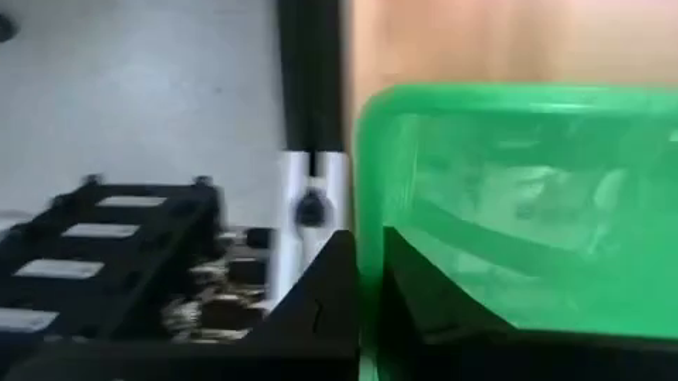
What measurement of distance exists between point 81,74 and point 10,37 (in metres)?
0.177

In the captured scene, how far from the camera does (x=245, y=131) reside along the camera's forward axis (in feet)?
3.354

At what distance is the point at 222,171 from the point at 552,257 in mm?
988

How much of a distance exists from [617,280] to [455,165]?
0.065m

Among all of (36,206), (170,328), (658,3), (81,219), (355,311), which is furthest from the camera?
(36,206)

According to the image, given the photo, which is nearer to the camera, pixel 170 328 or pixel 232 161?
pixel 170 328

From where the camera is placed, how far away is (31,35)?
0.958 metres

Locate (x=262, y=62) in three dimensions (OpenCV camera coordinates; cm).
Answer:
(-16.4, -27.2, 95.2)

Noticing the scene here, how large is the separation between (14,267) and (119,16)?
33.37 inches

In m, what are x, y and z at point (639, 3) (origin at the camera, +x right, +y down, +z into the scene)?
(0.076, -0.048, 0.119)

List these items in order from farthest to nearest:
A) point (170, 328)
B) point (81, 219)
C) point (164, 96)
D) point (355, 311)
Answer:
point (164, 96)
point (81, 219)
point (170, 328)
point (355, 311)

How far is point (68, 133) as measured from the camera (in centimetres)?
106.3

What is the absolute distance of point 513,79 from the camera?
12.9cm

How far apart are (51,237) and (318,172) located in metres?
0.225

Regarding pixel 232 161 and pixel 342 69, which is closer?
pixel 342 69

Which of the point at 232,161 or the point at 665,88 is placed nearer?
the point at 665,88

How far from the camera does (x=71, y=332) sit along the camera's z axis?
206 mm

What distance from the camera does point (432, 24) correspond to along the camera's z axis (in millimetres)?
123

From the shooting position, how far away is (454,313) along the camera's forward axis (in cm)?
6.8

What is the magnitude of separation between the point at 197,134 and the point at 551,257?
986mm

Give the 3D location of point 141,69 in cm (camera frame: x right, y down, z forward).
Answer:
(-44.1, -27.0, 97.9)

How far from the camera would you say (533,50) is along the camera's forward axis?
0.126m

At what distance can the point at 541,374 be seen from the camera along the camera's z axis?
0.126 feet
